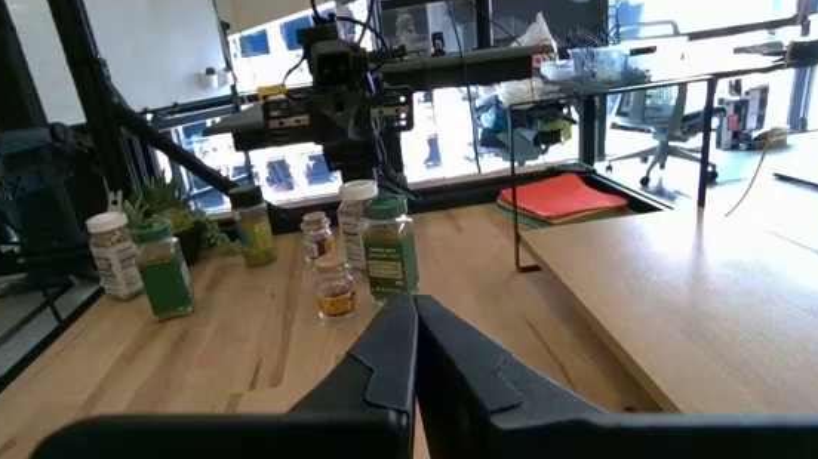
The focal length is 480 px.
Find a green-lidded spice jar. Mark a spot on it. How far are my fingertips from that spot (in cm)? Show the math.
Where the fingertips would meet: pixel (416, 316), depth: about 10.9 cm
Green-lidded spice jar: pixel (391, 264), depth: about 49.7 cm
Forward = object depth - fingertip depth = 49.7 - 10.9 = 38.8 cm
Right of the fingertips: about 1.2 cm
Down from the fingertips: about 1.2 cm
Straight-line distance = sqrt(forward^2 + right^2 + down^2) = sqrt(38.8^2 + 1.2^2 + 1.2^2) = 38.8 cm
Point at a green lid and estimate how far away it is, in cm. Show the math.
Location: (384, 208)
Opposite edges: (365, 207), (406, 207)
Apparent size = 406 - 365 = 41 px
Real size: about 4.3 cm
Distance = focal length * real size / apparent size = 480 * 4.3 / 41 = 50.3 cm
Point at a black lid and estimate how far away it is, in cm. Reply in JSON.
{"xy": [243, 194], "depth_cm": 65.2}
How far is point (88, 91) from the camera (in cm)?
67.1
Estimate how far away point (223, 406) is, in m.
0.39
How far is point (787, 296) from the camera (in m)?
0.34
